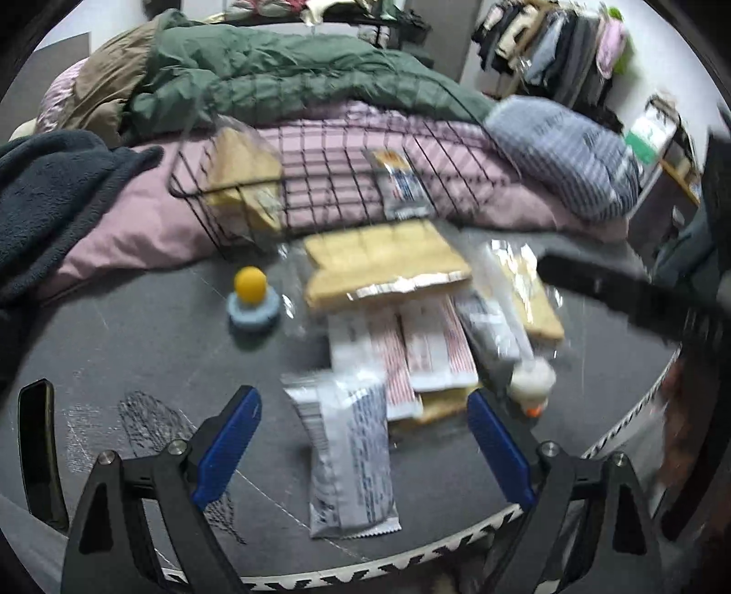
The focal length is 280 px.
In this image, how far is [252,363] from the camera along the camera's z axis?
0.681 ft

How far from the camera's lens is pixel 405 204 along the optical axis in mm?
282

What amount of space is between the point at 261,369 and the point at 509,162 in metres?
0.494

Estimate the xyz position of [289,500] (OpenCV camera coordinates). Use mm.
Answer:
(-49, 127, 155)

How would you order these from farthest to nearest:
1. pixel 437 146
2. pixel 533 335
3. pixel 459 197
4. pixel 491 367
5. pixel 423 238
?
1. pixel 437 146
2. pixel 459 197
3. pixel 533 335
4. pixel 423 238
5. pixel 491 367

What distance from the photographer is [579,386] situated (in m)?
0.231

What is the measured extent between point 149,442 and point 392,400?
19.1 centimetres

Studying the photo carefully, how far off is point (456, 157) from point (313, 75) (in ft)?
1.641

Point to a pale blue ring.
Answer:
[254, 318]

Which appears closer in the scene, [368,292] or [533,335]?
[368,292]

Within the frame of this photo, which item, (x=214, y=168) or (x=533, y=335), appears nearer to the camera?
(x=214, y=168)

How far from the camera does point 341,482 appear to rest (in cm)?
13.7

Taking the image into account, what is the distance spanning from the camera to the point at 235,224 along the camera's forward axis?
21.4 centimetres

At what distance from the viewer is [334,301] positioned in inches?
6.69

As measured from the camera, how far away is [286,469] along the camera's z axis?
0.168 meters

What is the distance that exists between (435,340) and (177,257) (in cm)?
26.0

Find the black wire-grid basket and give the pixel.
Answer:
(320, 192)

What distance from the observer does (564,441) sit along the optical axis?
196 mm

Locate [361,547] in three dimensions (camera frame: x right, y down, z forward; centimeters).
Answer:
(0.0, 16.0, 14.1)
